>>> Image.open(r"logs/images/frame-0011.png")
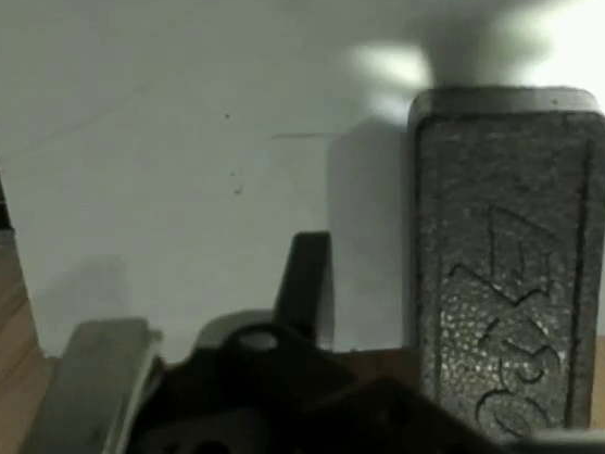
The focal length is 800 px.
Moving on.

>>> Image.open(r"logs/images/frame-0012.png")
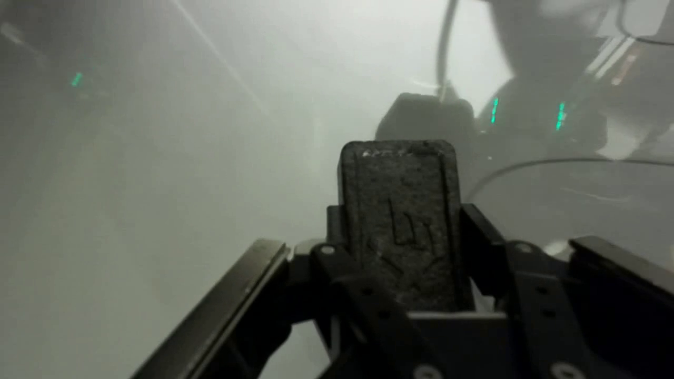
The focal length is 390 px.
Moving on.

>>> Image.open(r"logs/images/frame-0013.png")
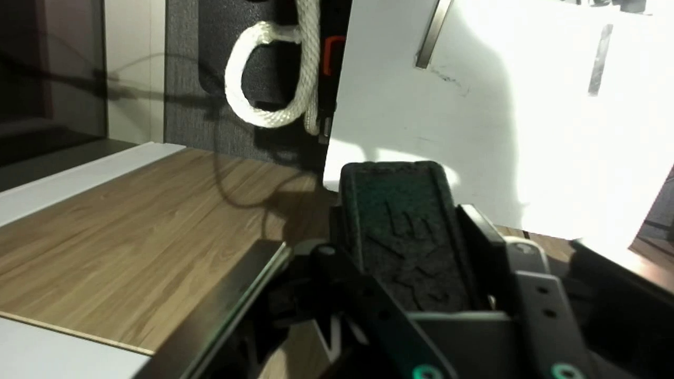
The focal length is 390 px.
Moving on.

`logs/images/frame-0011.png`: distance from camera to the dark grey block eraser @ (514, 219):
212 mm
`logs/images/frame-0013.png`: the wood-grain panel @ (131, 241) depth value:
709 mm
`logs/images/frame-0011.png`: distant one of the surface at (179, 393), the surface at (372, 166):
the surface at (372, 166)
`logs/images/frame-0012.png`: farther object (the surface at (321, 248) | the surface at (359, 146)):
the surface at (359, 146)
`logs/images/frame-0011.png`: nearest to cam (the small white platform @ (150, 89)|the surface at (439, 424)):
the surface at (439, 424)
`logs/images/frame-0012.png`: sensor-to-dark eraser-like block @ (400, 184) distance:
162 mm
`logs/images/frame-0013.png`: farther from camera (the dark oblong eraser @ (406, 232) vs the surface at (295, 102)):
the surface at (295, 102)
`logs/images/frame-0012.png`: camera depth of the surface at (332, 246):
124 mm
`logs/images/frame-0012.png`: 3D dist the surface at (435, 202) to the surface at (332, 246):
57 mm
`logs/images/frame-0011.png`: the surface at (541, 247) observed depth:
214 mm
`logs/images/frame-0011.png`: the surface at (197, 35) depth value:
224 mm
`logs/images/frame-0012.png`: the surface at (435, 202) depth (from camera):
160 mm
